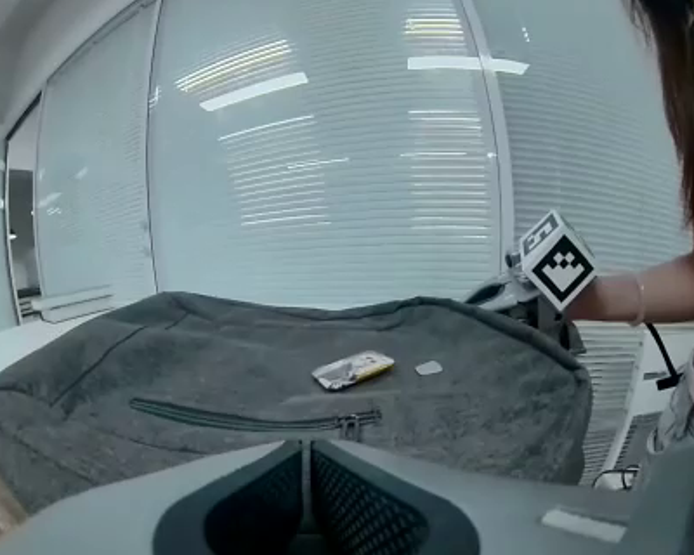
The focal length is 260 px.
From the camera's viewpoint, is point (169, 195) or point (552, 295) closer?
point (552, 295)

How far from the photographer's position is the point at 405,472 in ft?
0.219

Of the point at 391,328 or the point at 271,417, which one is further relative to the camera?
the point at 391,328

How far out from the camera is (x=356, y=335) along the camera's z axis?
0.311 metres

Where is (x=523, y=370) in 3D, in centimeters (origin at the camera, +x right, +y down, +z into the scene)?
(13.2, 6.4, 17.0)

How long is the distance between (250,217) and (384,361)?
66.0 centimetres

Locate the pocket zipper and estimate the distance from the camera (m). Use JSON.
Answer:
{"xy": [255, 422], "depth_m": 0.146}

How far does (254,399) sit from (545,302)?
0.997ft

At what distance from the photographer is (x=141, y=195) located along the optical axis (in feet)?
2.558

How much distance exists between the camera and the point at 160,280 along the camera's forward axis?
815 millimetres

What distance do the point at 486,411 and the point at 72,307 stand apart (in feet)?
3.449

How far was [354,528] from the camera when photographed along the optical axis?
0.063m

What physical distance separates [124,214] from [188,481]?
1.152m

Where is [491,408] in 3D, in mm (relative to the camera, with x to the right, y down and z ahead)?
(98, 82, 150)

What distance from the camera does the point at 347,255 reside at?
716 millimetres

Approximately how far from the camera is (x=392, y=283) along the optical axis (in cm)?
70.5

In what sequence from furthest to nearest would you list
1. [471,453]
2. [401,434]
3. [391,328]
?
1. [391,328]
2. [401,434]
3. [471,453]

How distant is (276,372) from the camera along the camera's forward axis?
214 mm
